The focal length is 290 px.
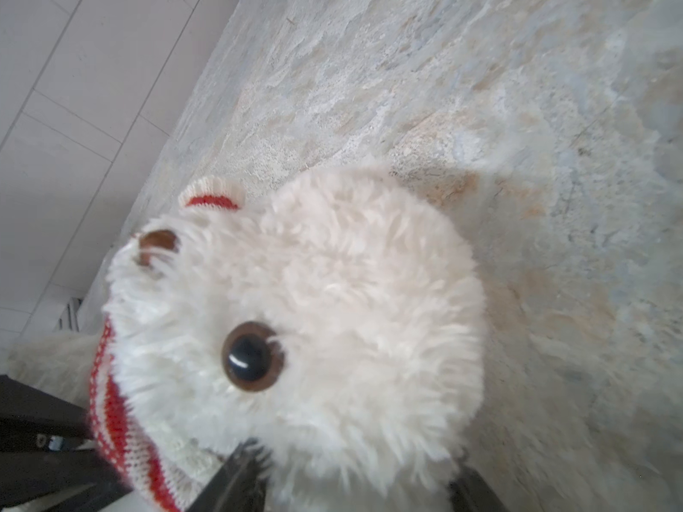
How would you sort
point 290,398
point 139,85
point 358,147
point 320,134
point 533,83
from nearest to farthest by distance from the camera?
point 290,398
point 533,83
point 358,147
point 320,134
point 139,85

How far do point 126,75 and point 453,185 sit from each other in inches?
25.33

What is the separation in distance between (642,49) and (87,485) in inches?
11.53

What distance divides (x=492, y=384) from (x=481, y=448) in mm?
22

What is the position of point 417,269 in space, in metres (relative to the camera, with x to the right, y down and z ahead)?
(0.020, 0.004, 0.077)

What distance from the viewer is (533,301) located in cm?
11.2

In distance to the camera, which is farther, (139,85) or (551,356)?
(139,85)

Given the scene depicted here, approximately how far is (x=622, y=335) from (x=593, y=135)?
0.08 metres

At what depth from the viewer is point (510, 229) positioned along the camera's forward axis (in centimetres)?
12.7

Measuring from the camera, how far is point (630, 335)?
0.09m

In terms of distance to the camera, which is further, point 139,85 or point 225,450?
point 139,85

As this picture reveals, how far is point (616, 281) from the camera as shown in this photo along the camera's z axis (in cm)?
10.0

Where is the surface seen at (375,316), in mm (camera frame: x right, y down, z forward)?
(9, 15, 73)

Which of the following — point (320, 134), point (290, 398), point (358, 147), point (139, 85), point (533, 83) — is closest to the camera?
point (290, 398)

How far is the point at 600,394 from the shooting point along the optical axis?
9.1cm

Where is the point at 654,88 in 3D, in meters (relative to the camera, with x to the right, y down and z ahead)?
(0.120, -0.060, 0.116)

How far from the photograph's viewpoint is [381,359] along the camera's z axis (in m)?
0.07

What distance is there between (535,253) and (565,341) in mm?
34

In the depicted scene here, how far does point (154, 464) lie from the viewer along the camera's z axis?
0.10 metres

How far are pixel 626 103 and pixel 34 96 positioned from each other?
716 millimetres

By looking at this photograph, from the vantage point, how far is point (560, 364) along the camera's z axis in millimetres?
100

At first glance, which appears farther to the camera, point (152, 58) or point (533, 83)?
point (152, 58)

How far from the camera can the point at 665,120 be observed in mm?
110
